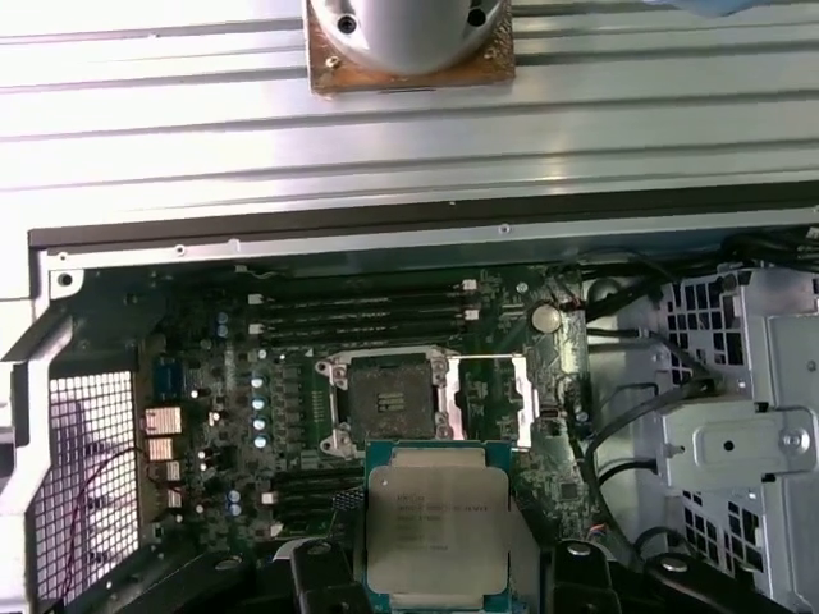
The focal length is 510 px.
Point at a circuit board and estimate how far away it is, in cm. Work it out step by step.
Position in the image: (479, 344)
Edges: (182, 412), (584, 401)
Apparent size = sqrt((584 - 182)^2 + (412 - 401)^2) = 402 px
Physical size ≈ 28.0 cm
Distance = focal length * physical size / apparent size = 510 * 28.0 / 402 = 35.5 cm
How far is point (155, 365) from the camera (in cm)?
34.7
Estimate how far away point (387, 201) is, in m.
0.39
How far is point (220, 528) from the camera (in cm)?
35.3
